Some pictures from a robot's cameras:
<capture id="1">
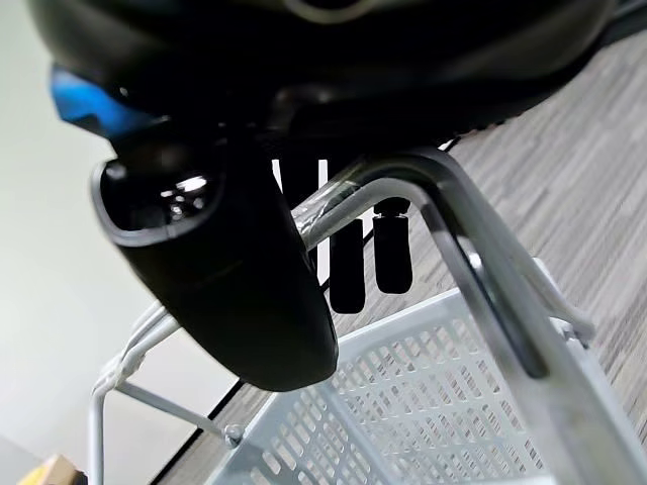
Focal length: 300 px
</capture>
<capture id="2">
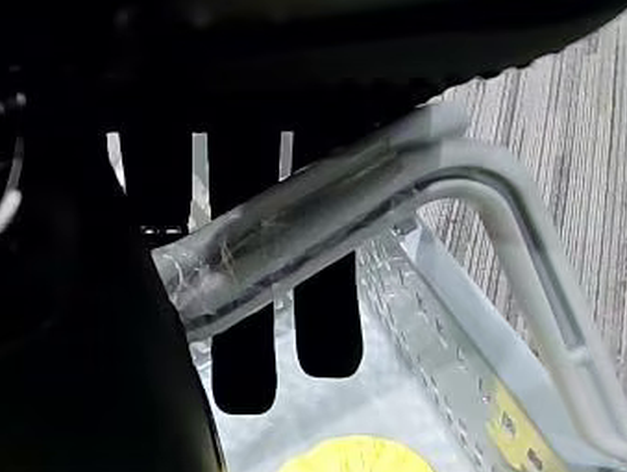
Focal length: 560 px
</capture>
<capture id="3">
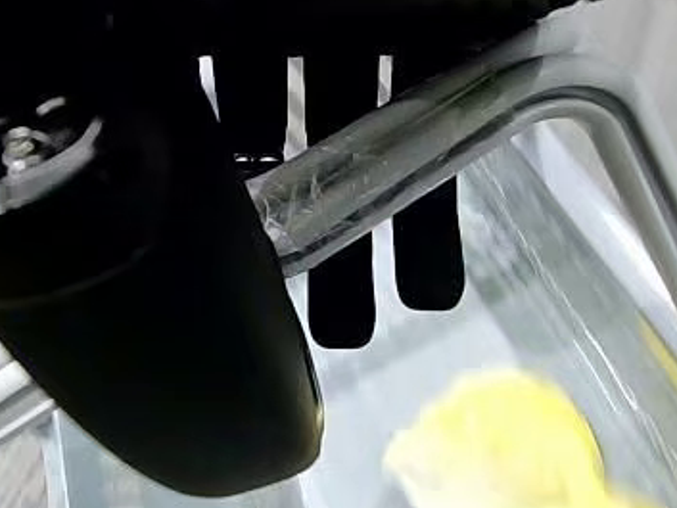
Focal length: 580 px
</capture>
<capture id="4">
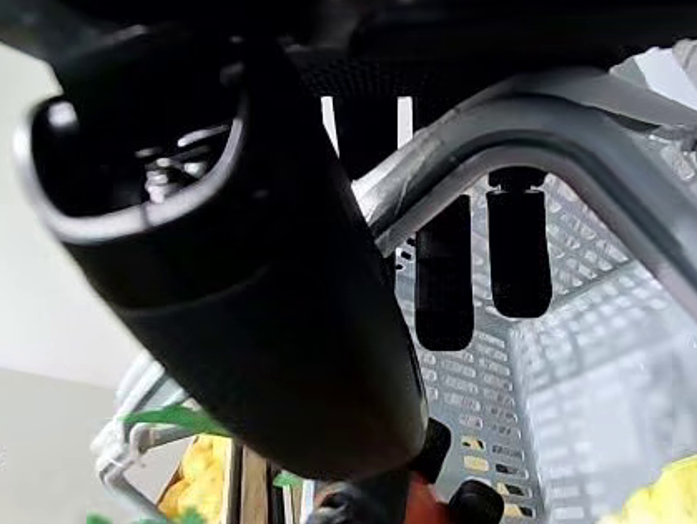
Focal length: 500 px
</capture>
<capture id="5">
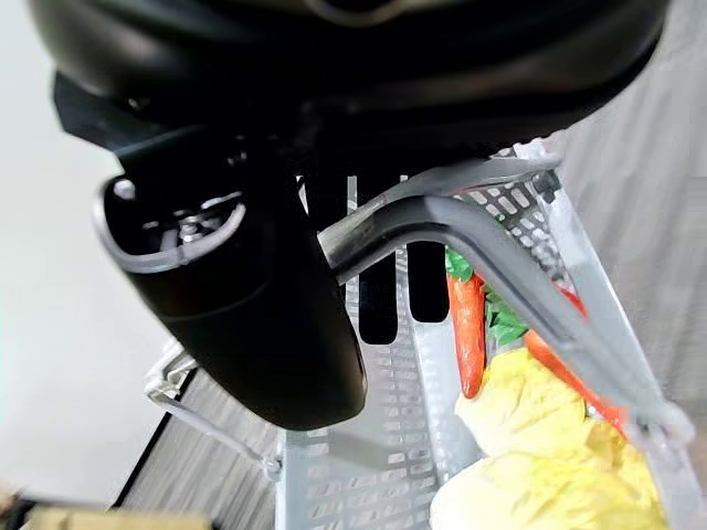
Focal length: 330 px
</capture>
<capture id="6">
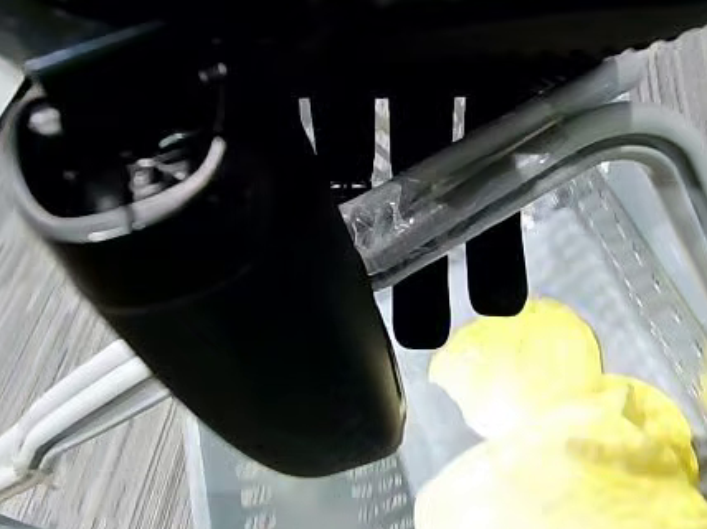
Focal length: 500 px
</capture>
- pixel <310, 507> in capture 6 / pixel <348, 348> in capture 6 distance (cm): 24.8
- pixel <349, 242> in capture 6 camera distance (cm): 7.0
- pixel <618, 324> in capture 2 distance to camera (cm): 66.0
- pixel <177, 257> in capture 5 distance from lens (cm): 5.6
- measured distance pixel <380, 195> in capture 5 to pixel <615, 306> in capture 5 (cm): 16.2
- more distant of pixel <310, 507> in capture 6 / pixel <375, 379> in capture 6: pixel <310, 507> in capture 6
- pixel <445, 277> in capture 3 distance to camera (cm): 12.6
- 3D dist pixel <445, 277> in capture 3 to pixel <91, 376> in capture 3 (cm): 7.9
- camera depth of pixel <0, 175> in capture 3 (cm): 5.5
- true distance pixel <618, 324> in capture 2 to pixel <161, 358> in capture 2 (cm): 68.6
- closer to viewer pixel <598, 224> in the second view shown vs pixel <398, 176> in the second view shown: pixel <398, 176> in the second view shown
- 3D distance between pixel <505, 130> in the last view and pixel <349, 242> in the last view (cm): 3.6
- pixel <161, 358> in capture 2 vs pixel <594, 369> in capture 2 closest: pixel <161, 358> in capture 2
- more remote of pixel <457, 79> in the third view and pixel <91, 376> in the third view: pixel <457, 79> in the third view
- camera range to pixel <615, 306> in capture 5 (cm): 17.4
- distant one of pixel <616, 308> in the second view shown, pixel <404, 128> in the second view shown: pixel <616, 308> in the second view shown
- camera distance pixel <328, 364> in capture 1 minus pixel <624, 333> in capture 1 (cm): -57.8
